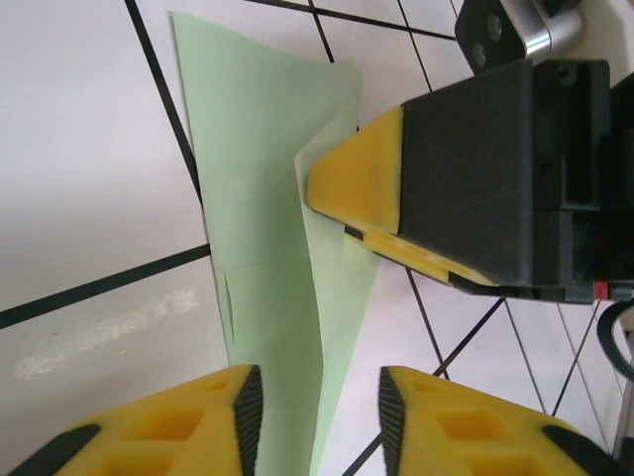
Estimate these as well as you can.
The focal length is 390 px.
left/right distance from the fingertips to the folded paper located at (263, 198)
left by 2.2 cm
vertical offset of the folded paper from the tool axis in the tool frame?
up by 1.9 cm
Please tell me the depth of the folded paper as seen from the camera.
15.4 cm
